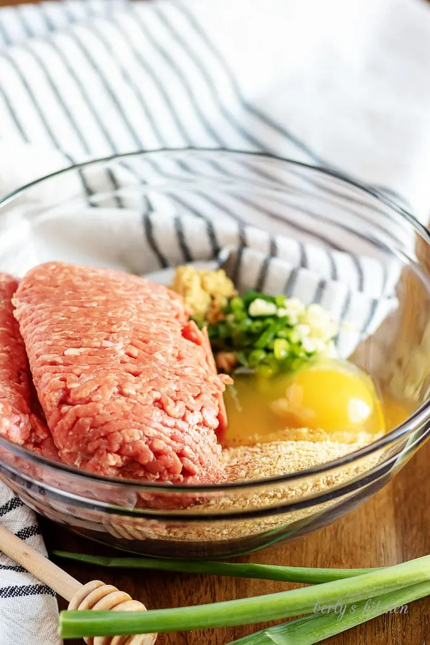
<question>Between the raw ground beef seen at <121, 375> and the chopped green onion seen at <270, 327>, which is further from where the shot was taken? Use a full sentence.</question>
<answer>Measured from the camera, the farther of the chopped green onion seen at <270, 327> and the raw ground beef seen at <121, 375> is the chopped green onion.</answer>
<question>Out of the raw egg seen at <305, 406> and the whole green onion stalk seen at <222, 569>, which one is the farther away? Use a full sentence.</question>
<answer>From the camera's viewpoint, the farther of the raw egg seen at <305, 406> and the whole green onion stalk seen at <222, 569> is the raw egg.</answer>
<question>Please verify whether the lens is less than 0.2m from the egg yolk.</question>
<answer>Nope</answer>
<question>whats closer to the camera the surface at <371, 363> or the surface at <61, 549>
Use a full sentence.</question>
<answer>Of the surface at <371, 363> and the surface at <61, 549>, the lower depth value goes to the surface at <61, 549>.</answer>
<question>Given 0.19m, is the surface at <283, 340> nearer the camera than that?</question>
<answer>Nope</answer>
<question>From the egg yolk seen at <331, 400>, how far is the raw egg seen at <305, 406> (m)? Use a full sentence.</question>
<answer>Measured in 3D, the distance from the egg yolk seen at <331, 400> to the raw egg seen at <305, 406> is 0.011m.</answer>
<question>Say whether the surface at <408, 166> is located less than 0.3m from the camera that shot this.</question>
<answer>Nope</answer>
